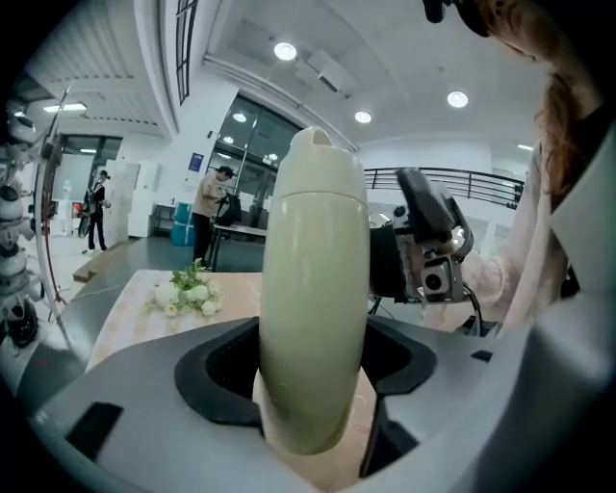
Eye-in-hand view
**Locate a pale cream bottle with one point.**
(314, 319)

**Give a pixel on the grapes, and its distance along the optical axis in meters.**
I can't spot any grapes.

